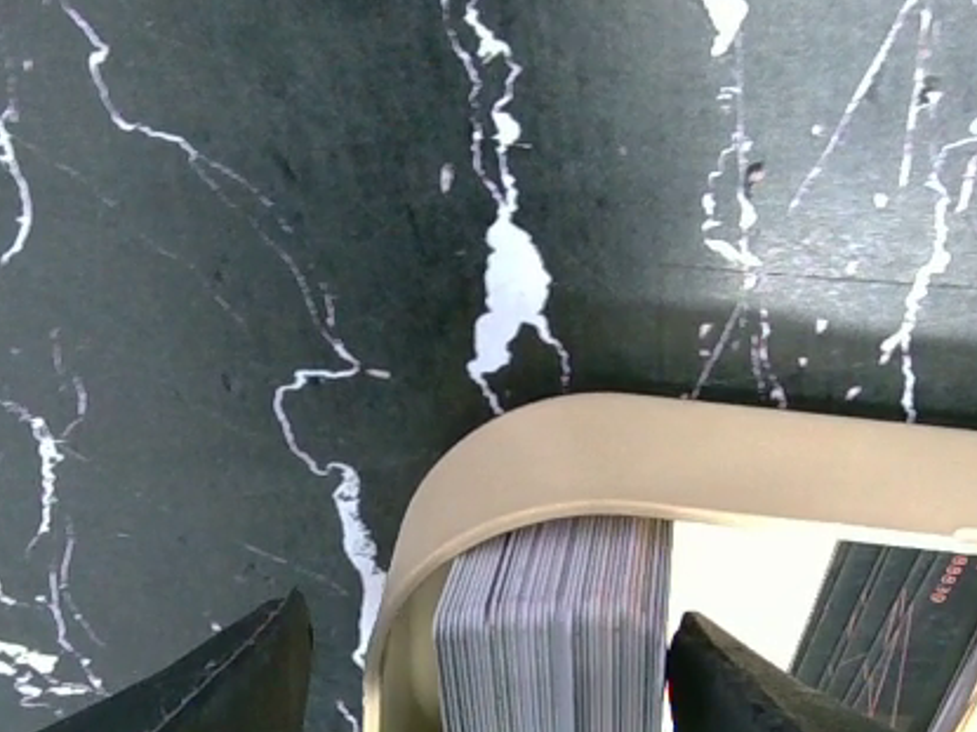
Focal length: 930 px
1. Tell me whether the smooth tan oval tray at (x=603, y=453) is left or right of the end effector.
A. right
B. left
A. right
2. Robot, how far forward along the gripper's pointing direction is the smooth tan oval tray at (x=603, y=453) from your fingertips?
0.013 m
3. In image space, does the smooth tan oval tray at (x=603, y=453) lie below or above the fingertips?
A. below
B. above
B. above
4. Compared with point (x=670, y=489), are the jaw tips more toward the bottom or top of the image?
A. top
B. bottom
B. bottom
